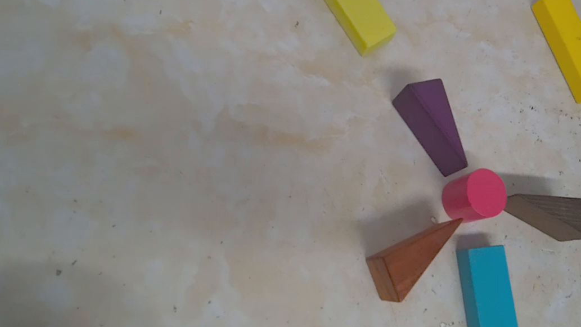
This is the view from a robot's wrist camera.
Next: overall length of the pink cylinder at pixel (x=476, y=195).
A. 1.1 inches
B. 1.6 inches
B.
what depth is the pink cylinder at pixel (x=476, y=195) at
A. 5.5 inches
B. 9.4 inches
B.
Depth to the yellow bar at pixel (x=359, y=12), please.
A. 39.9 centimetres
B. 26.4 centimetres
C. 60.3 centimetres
B.
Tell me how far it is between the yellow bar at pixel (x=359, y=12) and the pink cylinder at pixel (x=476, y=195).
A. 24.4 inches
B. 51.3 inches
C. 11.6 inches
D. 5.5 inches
D.
